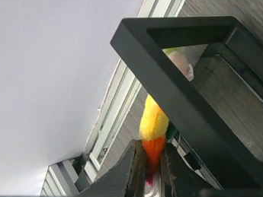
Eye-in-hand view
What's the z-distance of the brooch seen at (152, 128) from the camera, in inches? It's roughly 4.9 in from the lens.
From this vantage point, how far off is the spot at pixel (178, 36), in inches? 4.5 in, roughly.
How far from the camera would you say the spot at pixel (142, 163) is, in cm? The camera is 11.7 cm from the spot at pixel (142, 163).
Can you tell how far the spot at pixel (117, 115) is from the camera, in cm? Maybe 28.7 cm.
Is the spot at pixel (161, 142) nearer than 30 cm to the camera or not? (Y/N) Y
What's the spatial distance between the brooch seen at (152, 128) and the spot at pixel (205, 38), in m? Somewhere around 0.044 m.
